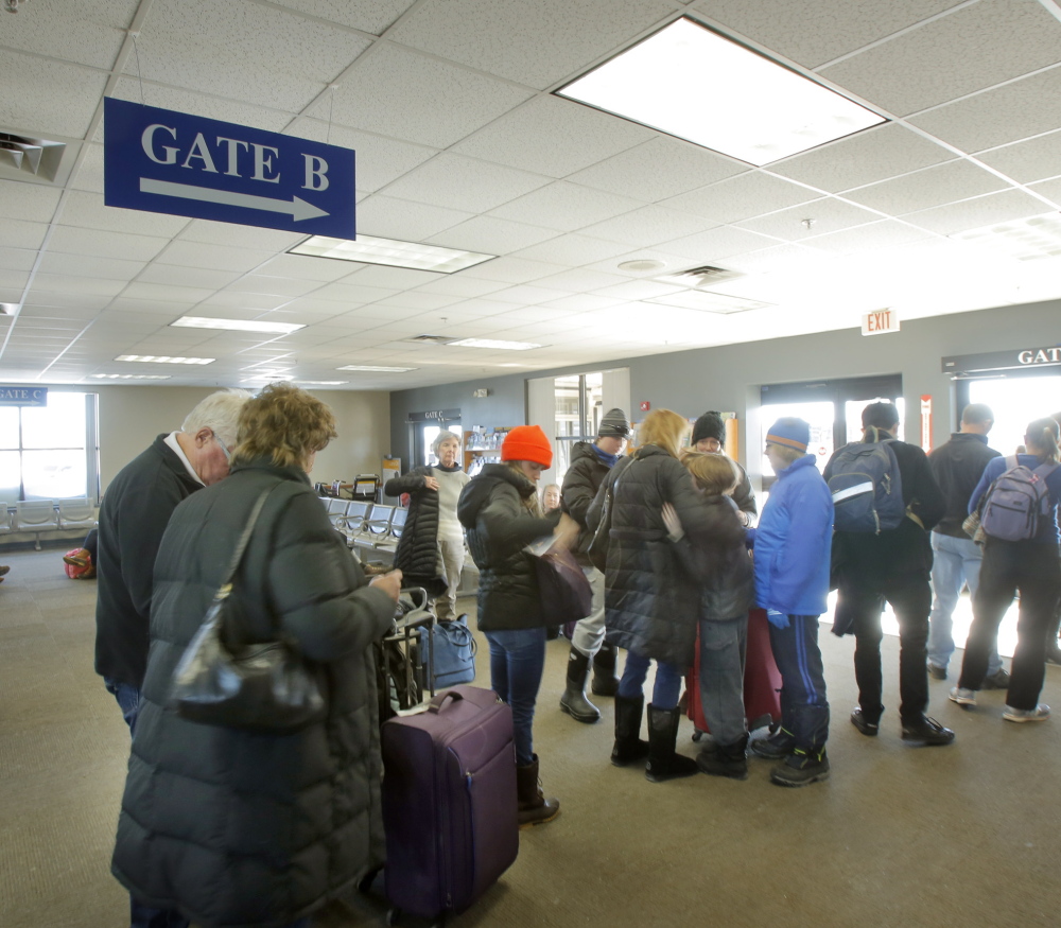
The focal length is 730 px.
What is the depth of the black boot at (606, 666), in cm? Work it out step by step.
Edge pixels: (607, 642), (603, 696)
Actual size ≈ 30.1 cm
Size in pixels = √((607 − 603)² + (696 − 642)²) = 54 px
Distance = focal length × actual size ÷ size in pixels = 730 × 30.1 ÷ 54 = 406.9 cm
